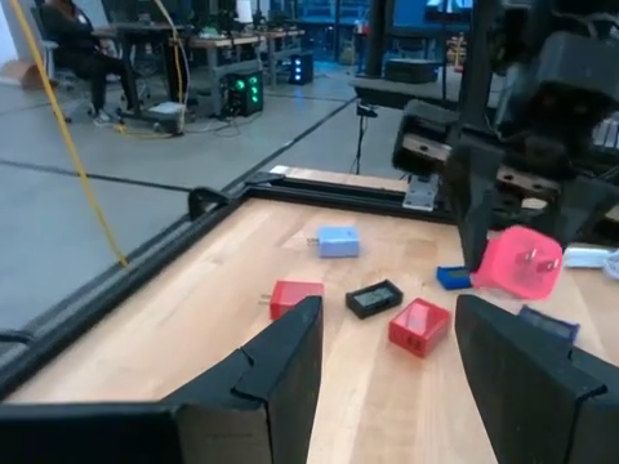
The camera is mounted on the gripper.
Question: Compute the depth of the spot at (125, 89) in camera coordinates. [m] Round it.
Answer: 4.39

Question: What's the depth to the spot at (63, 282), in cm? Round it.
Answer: 204

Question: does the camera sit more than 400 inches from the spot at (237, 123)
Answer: No.

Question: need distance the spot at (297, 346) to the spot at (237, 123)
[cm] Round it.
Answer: 480

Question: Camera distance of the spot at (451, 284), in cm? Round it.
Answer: 52

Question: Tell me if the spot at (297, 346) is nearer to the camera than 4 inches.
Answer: Yes.

